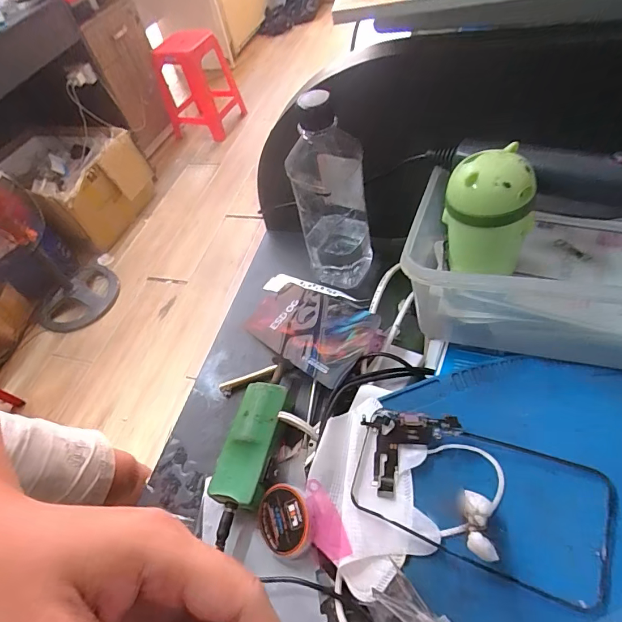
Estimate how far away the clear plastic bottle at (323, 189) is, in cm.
39.9
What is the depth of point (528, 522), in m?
0.256
